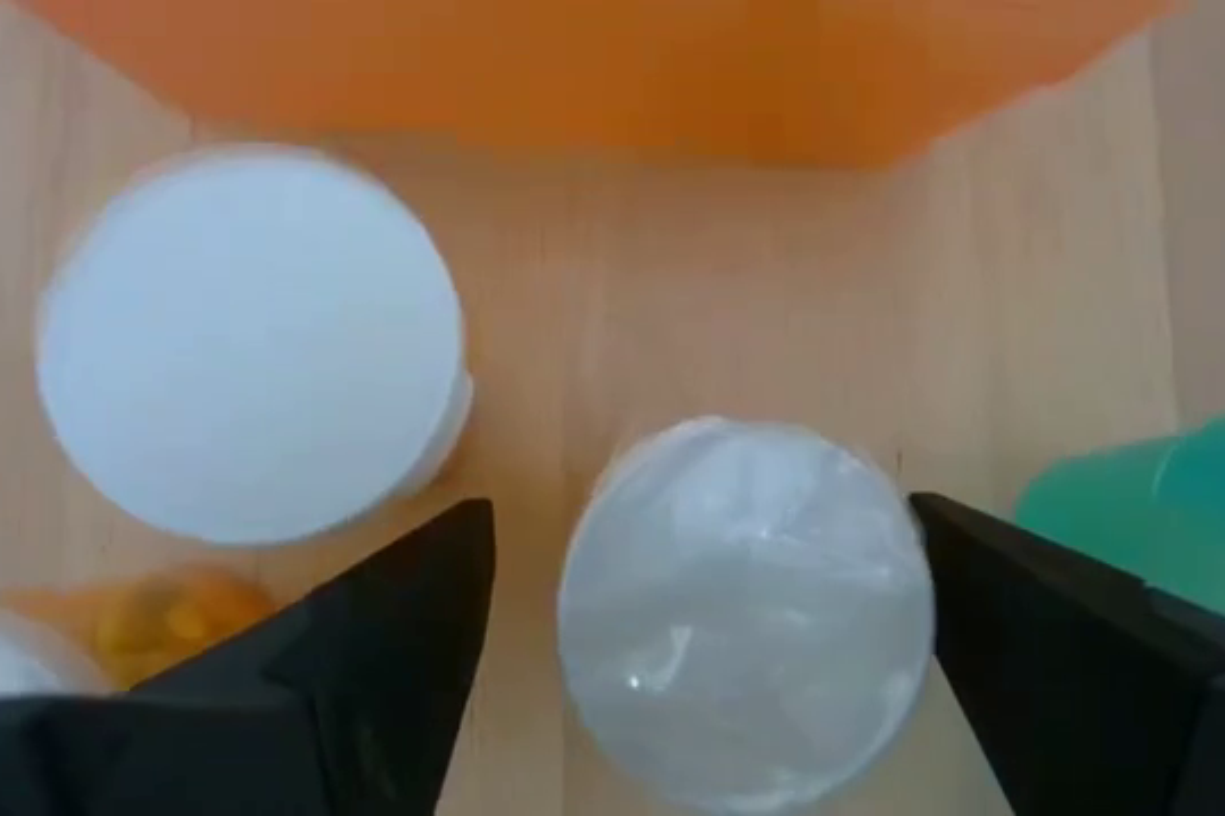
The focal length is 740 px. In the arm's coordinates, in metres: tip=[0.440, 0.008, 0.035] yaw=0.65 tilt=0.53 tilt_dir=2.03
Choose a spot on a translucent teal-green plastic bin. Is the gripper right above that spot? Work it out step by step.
Translucent teal-green plastic bin: at (1221, 510)
Going straight down, the gripper lands at: (708, 535)
Offset right in the image ≈ 0.075 m
Offset up in the image ≈ 0.005 m
Image right, in the arm's axes = (cos(yaw), sin(yaw)) = (cos(0.65), sin(0.65)) = (0.796, 0.605)
Image up, in the arm's axes = (-sin(yaw), cos(yaw)) = (-0.605, 0.796)
Move = offset right × image right + offset up × image up = 0.075 × (0.796, 0.605) + 0.005 × (-0.605, 0.796) = (0.057, 0.049) m
Target = tip + move = (0.440, 0.008) + (0.057, 0.049) = (0.497, 0.057) m
Distance to move = √(0.057² + 0.049²) = 0.075 m
Lined up (within 0.02 m)? 0.075 ≥ 0.02, so no
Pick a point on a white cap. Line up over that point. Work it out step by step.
White cap: at (257, 385)
Going straight down, the gripper lands at: (708, 535)
Offset right in the image ≈ -0.055 m
Offset up in the image ≈ 0.017 m
Image right, in the arm's axes = (cos(yaw), sin(yaw)) = (cos(0.65), sin(0.65)) = (0.796, 0.605)
Image up, in the arm's axes = (-sin(yaw), cos(yaw)) = (-0.605, 0.796)
Move = offset right × image right + offset up × image up = -0.055 × (0.796, 0.605) + 0.017 × (-0.605, 0.796) = (-0.054, -0.020) m
Target = tip + move = (0.440, 0.008) + (-0.054, -0.020) = (0.386, -0.012) m
Distance to move = √((-0.054)² + (-0.020)²) = 0.058 m
Already lined up (within 0.02 m)? 0.058 ≥ 0.02, so no
